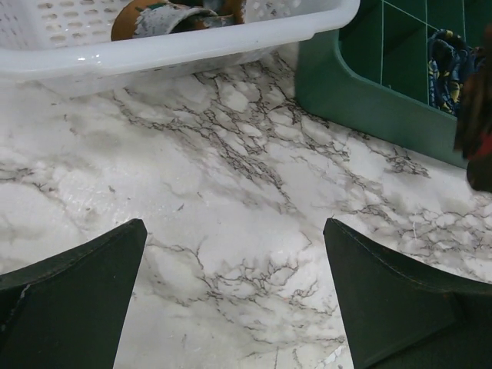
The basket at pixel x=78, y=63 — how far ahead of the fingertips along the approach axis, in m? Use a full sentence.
In the gripper's forward direction, the gap from the tips to the basket at pixel x=78, y=63 measures 0.057 m.
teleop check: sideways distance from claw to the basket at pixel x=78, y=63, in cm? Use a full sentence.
Relative to the jaws, the side-to-side position of the basket at pixel x=78, y=63 is 7.6 cm to the left.
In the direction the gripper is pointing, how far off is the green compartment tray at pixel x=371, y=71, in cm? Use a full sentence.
The forward distance from the fingertips along the approach axis to the green compartment tray at pixel x=371, y=71 is 18.8 cm.
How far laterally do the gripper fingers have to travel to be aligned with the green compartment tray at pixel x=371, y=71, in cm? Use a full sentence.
The off-center distance of the green compartment tray at pixel x=371, y=71 from the gripper centerline is 12.5 cm to the right.
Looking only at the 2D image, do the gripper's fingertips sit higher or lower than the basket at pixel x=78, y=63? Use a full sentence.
In the 2D image, the gripper's fingertips appear lower than the basket at pixel x=78, y=63.
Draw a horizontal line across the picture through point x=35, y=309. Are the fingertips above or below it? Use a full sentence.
The fingertips appear above point x=35, y=309 in the picture.
